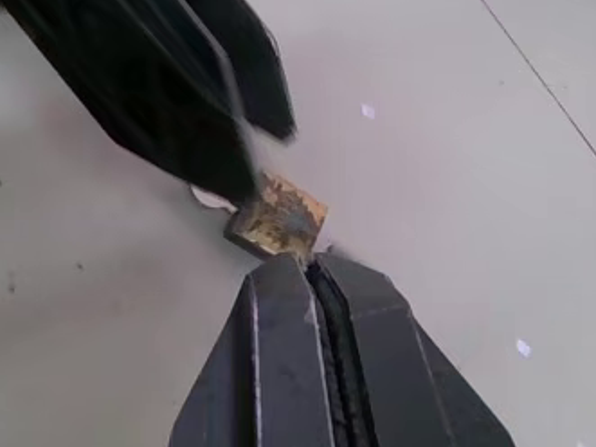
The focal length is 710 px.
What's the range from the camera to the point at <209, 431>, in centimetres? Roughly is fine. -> 7 centimetres.
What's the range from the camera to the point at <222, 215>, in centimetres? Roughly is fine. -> 20 centimetres.
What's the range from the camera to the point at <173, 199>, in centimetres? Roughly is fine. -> 20 centimetres.
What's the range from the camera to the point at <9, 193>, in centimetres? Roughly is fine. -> 17 centimetres.
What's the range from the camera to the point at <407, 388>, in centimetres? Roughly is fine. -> 7 centimetres.
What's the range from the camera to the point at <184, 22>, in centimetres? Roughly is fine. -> 13 centimetres.
